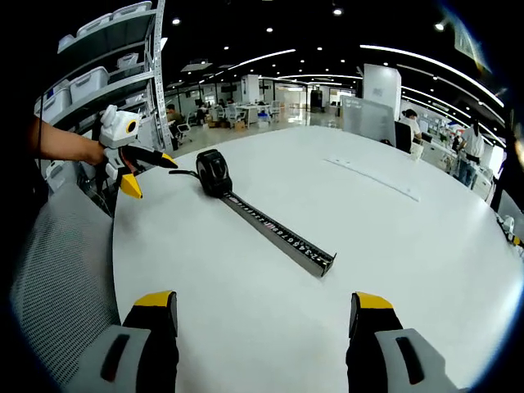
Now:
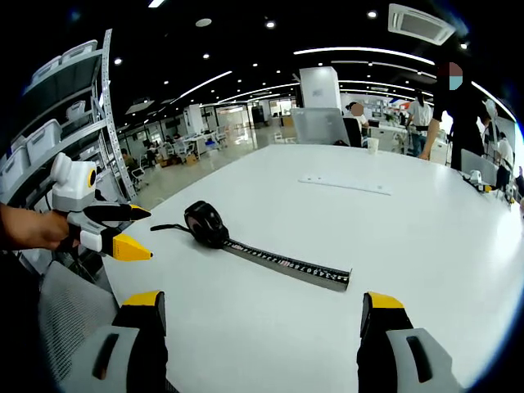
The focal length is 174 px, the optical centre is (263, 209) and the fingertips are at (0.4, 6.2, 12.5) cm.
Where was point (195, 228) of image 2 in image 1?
[201, 173]
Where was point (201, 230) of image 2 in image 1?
[205, 176]
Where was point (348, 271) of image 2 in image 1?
[332, 256]
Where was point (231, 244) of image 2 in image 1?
[229, 196]
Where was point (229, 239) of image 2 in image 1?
[231, 192]
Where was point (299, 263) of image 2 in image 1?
[284, 229]
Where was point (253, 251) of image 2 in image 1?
[246, 207]
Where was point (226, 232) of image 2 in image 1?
[230, 184]
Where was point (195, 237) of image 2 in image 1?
[202, 184]
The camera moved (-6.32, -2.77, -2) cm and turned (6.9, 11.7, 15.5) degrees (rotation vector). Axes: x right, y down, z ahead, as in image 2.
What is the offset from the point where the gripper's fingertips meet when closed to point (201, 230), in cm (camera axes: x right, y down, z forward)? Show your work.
Match in image 1: (205, 176)
Lens distortion: small
Corrected for the turn = (205, 176) rotated by (-6.9, -11.7, -15.5) degrees = (159, 218)
Shift in x = 159 - 201 = -42 px
Pixels from centre = 159 - 263 = -104 px
Depth = (focal length × move right - pixels from centre × move ahead) / shift = (174 × (-6.32) - (-104) × (-2)) / (-42) = (-1099.68 - 208) / (-42) = -1307.68 / (-42) = 31.1 cm
Right of the camera ≈ -11.7 cm
Down from the camera ≈ 4.0 cm
From the fingertips = (right, down, depth) - fingertips = (-11.7, 4.0, 31.1) - (0.4, 6.2, 12.5) = (-12.1, -2.2, 18.6) cm
Between the fingers? no
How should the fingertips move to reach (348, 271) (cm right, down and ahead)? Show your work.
Match in image 1: (332, 256)
Lens distortion: too large to triangulate
Depth ≈ 22.7 cm
Right of the camera ≈ 12.7 cm
Down from the camera ≈ 9.3 cm
From the fingertips = (right, down, depth) - fingertips = (12.7, 9.3, 22.7) - (0.4, 6.2, 12.5) = (12.3, 3.1, 10.2) cm
Between the fingers? no
